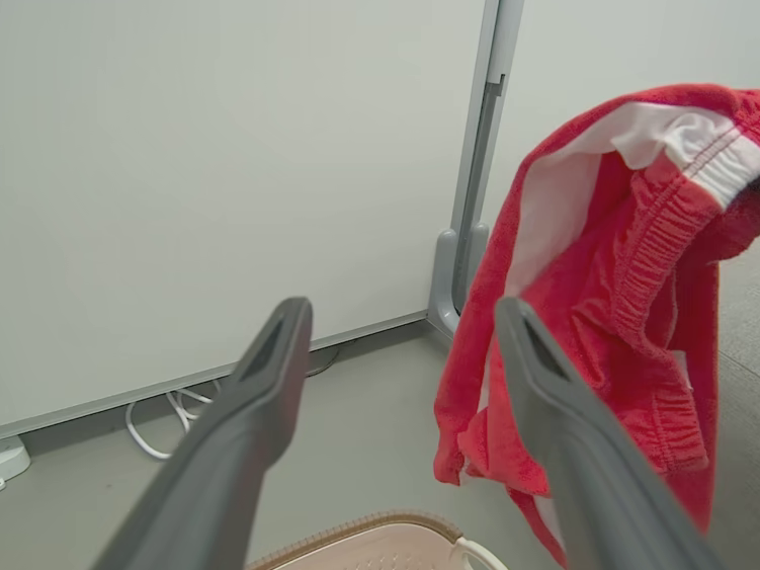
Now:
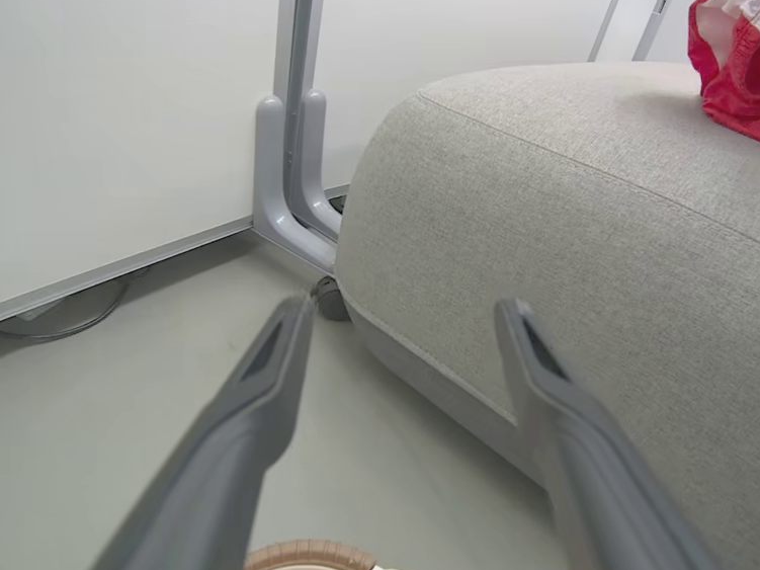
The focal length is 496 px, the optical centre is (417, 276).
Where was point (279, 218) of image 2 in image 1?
[446, 313]
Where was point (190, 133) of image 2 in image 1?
[393, 254]
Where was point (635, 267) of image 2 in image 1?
hidden
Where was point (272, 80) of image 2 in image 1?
[450, 218]
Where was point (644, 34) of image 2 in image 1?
out of view
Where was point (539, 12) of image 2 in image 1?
hidden
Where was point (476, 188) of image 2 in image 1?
hidden
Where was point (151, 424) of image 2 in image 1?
[345, 445]
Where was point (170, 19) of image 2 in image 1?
[389, 188]
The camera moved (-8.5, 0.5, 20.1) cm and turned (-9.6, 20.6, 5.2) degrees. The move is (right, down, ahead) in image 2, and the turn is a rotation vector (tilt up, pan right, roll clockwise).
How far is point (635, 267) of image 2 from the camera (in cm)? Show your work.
Match in image 1: hidden, so can't triangulate
Estimated depth ≈ 32.4 cm
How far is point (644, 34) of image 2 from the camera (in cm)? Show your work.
Match in image 1: out of view, so can't triangulate
Estimated depth ≈ 133.1 cm
